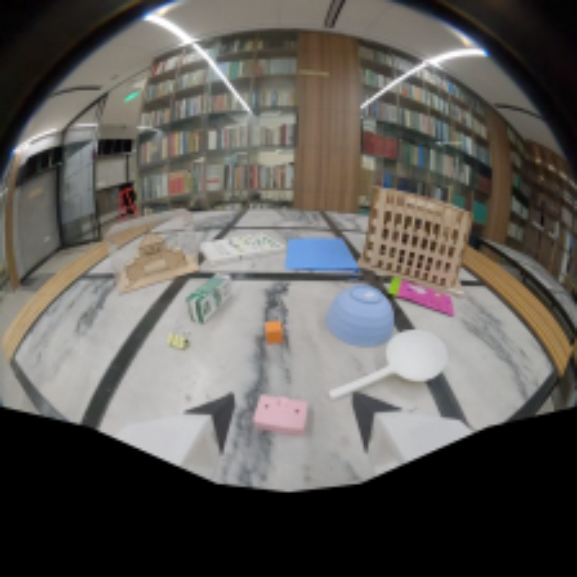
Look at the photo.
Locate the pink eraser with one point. [279, 413]
